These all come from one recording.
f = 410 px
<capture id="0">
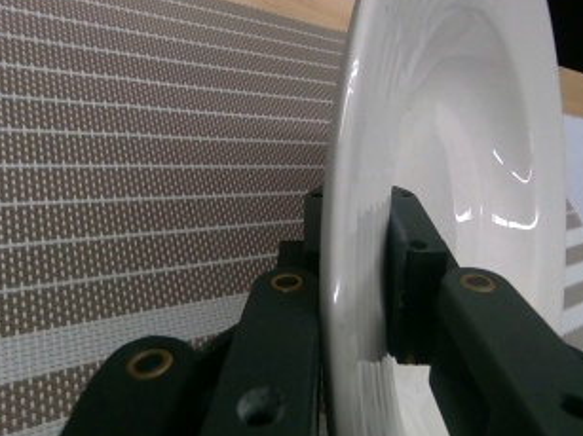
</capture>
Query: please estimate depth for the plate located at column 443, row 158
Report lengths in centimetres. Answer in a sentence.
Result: From where the picture was taken, the plate located at column 443, row 158 is about 16.2 cm away.
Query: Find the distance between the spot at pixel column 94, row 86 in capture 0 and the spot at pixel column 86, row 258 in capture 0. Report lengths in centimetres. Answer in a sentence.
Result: The 3D distance between the spot at pixel column 94, row 86 in capture 0 and the spot at pixel column 86, row 258 in capture 0 comes to 6.6 cm.
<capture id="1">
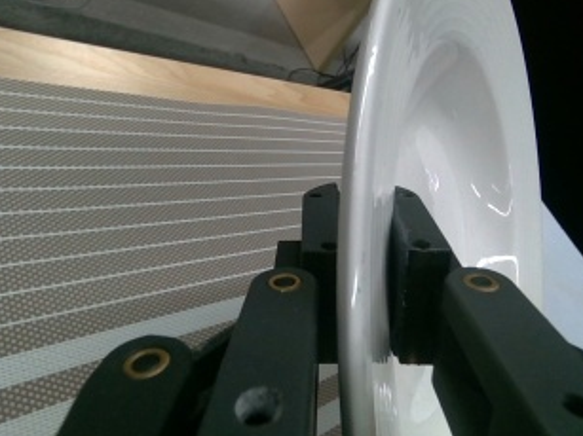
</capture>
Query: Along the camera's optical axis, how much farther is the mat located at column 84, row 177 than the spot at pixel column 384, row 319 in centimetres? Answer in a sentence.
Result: Taking the spot at pixel column 384, row 319 as the reference, the mat located at column 84, row 177 is farther away by 13.6 cm.
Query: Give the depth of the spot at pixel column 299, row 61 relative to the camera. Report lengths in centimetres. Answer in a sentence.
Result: The spot at pixel column 299, row 61 is at a depth of 196.1 cm.
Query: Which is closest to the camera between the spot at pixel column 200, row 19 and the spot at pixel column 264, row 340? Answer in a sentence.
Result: Looking at the spot at pixel column 200, row 19 and the spot at pixel column 264, row 340, what sits nearer the lens is the spot at pixel column 264, row 340.
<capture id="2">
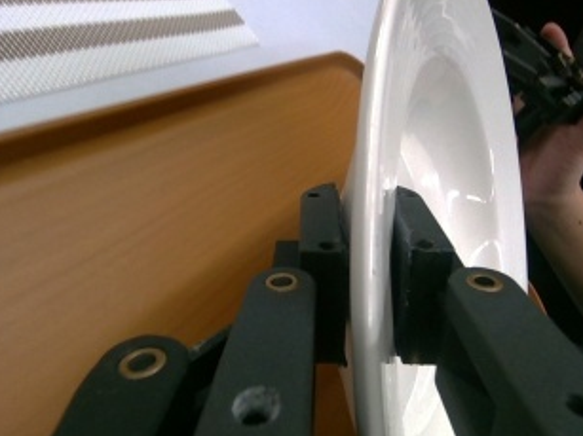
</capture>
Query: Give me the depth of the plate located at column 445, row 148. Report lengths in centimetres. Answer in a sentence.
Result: Along the camera's viewing axis, the plate located at column 445, row 148 is 16.9 cm out.
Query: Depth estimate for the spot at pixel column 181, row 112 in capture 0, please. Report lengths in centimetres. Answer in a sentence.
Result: The camera sees the spot at pixel column 181, row 112 in capture 0 at a depth of 16.5 cm.
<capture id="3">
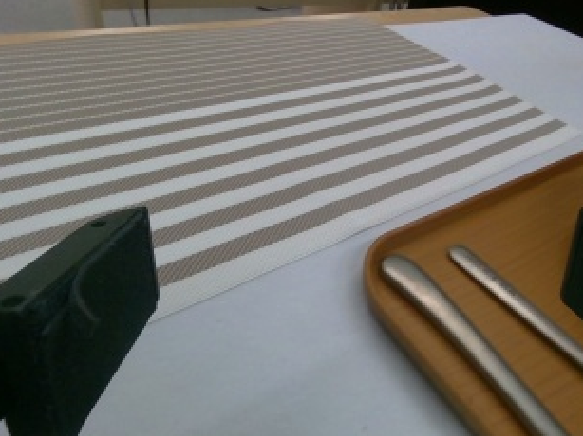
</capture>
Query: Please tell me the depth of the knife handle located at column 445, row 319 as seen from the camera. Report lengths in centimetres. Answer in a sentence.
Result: The estimated depth of the knife handle located at column 445, row 319 from the camera is 17.4 cm.
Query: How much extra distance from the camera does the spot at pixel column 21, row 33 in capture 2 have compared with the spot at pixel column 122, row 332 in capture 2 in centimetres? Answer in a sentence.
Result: Along the optical axis, the spot at pixel column 21, row 33 in capture 2 lies beyond the spot at pixel column 122, row 332 in capture 2 by 3.0 cm.
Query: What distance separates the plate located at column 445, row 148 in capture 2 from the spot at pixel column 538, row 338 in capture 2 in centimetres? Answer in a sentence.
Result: The direct distance between the plate located at column 445, row 148 in capture 2 and the spot at pixel column 538, row 338 in capture 2 works out to 12.4 cm.
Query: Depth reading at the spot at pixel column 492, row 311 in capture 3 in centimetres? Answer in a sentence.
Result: Measured from the camera, the spot at pixel column 492, row 311 in capture 3 is 18.9 cm away.
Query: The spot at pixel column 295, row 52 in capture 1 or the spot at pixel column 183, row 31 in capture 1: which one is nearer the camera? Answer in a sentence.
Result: From the camera's viewpoint, the closer of the spot at pixel column 295, row 52 in capture 1 and the spot at pixel column 183, row 31 in capture 1 is the spot at pixel column 183, row 31 in capture 1.
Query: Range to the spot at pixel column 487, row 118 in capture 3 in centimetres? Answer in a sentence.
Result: Measured from the camera, the spot at pixel column 487, row 118 in capture 3 is 34.1 cm away.
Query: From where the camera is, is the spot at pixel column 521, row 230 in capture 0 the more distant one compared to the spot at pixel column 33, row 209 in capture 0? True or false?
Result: true
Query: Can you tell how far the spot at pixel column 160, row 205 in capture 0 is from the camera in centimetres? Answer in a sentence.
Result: The z-distance from the camera to the spot at pixel column 160, row 205 in capture 0 is 14.3 cm.
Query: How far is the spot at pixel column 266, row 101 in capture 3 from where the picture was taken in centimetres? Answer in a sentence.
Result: The spot at pixel column 266, row 101 in capture 3 appears at a camera distance of 31.4 cm.
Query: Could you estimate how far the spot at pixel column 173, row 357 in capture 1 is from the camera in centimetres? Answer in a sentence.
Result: The camera sees the spot at pixel column 173, row 357 in capture 1 at a depth of 6.1 cm.
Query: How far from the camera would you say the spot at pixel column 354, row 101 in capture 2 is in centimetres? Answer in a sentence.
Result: The scene depth at the spot at pixel column 354, row 101 in capture 2 is 29.7 cm.
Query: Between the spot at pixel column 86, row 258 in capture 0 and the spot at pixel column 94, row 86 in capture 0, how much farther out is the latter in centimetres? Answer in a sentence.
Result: Behind the spot at pixel column 86, row 258 in capture 0, at a greater camera distance, sits the spot at pixel column 94, row 86 in capture 0, by 2.7 cm.
